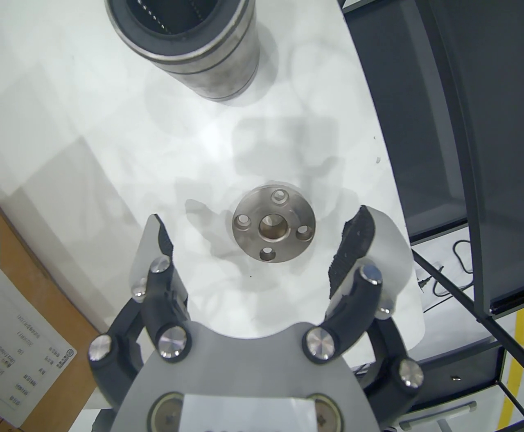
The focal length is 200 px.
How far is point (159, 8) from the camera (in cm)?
6.5
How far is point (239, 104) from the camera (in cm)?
12.7
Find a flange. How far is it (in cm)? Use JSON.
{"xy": [273, 234], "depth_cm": 13.8}
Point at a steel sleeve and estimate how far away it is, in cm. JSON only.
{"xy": [184, 41], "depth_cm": 5.9}
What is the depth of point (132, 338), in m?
0.075
